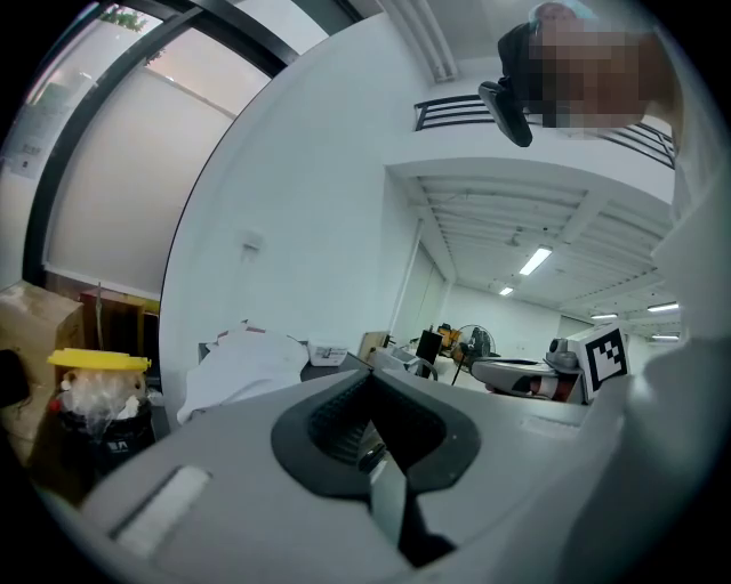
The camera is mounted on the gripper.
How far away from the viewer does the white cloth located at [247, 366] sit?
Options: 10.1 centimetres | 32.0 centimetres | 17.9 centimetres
32.0 centimetres
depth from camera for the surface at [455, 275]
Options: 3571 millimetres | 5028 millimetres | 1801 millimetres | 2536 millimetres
5028 millimetres
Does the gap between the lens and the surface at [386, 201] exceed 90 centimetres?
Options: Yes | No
Yes
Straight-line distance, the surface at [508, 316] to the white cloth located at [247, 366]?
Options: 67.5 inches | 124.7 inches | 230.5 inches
230.5 inches
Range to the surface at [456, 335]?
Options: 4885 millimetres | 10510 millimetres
4885 millimetres
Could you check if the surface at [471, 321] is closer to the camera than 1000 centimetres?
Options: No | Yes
Yes
